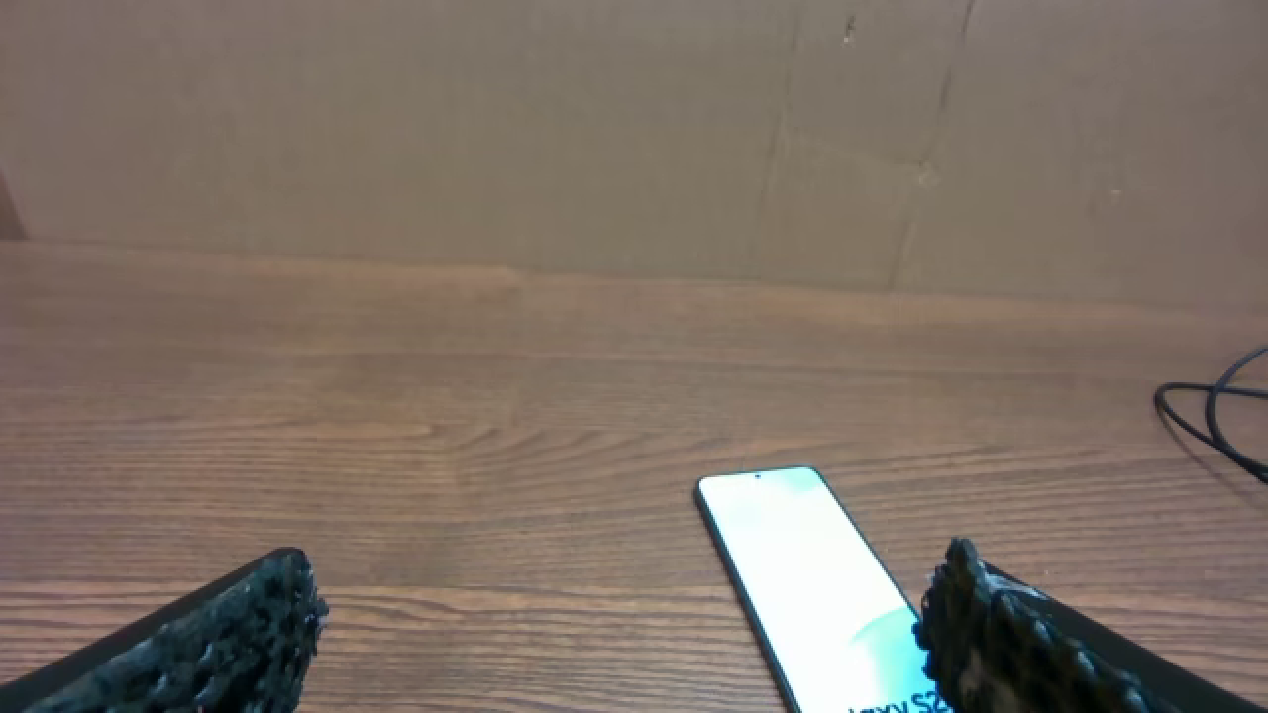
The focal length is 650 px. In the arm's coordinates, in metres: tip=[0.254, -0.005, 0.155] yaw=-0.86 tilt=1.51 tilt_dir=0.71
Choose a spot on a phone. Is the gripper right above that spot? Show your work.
Phone: pixel (829, 611)
Where the gripper would land: below the picture
Error right in the picture: about 0.106 m
Error up in the picture: about 0.134 m
Picture right, in the arm's axes = (cos(yaw), sin(yaw)) = (cos(-0.86), sin(-0.86)) = (0.652, -0.758)
Picture up, in the arm's axes = (-sin(yaw), cos(yaw)) = (0.758, 0.652)
Move = error right * picture right + error up * picture up = 0.106 * (0.652, -0.758) + 0.134 * (0.758, 0.652) = (0.171, 0.007) m
Goal = tip + move = (0.254, -0.005) + (0.171, 0.007) = (0.425, 0.002) m
Length of the move = sqrt(0.171^2 + 0.007^2) = 0.171 m
Lined up (within 0.02 m)? 0.171 >= 0.02, so no
